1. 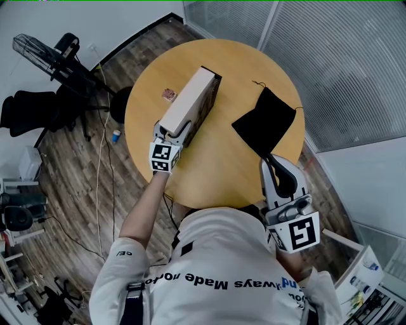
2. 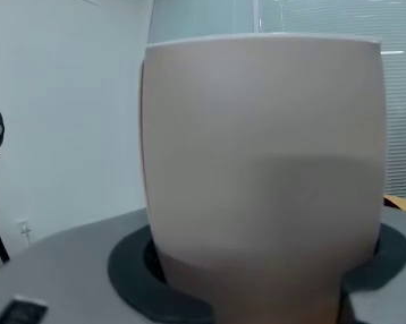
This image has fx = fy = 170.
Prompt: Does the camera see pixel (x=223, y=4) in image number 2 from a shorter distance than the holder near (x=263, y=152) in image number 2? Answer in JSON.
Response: {"estimate": false}

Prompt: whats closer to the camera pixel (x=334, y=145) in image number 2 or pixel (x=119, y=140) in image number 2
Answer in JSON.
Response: {"estimate": "pixel (x=334, y=145) in image number 2"}

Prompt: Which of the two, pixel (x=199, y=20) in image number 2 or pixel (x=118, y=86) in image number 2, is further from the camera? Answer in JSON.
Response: {"estimate": "pixel (x=118, y=86) in image number 2"}

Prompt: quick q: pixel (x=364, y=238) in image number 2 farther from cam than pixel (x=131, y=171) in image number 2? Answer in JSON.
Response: {"estimate": false}

